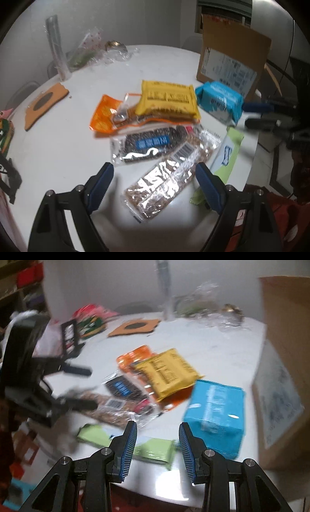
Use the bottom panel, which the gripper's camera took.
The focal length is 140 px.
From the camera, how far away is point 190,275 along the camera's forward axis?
84.9cm

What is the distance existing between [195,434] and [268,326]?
16.5 centimetres

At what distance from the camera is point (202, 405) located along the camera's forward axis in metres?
0.14

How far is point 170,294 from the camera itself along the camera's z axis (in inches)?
19.75

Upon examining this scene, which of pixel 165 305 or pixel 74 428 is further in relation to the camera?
pixel 165 305

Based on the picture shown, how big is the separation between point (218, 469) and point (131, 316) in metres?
0.87

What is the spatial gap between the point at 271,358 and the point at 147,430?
18.6 centimetres

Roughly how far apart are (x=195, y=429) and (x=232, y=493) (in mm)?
87

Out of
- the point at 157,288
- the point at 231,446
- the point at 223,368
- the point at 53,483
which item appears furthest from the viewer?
the point at 157,288

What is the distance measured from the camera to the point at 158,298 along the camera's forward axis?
3.470 feet

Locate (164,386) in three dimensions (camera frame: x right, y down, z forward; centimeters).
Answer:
(1.4, 0.1, 20.0)

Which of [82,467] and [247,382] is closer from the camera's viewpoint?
[82,467]

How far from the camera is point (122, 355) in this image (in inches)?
12.06

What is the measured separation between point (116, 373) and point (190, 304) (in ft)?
1.50

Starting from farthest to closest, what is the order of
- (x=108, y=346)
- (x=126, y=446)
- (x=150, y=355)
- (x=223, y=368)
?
(x=108, y=346) → (x=150, y=355) → (x=223, y=368) → (x=126, y=446)

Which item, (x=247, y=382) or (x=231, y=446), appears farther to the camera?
(x=247, y=382)

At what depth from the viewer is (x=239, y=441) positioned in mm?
113

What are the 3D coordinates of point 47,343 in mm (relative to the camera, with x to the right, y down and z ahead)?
(-370, -150, 361)

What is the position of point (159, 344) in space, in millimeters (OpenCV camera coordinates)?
(12, -114, 380)

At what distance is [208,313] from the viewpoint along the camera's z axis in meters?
0.49

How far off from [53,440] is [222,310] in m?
0.68

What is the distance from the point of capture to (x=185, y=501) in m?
0.10

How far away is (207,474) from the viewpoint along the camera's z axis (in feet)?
0.20
